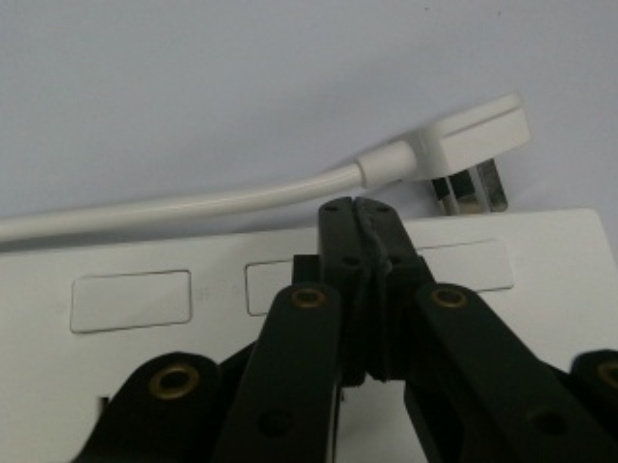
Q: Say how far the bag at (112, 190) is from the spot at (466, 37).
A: I can't tell, because I don't see any bag.
Q: Check whether the spot at (431, 398) lies at a greater depth than the white plug at (470, 141).
A: No.
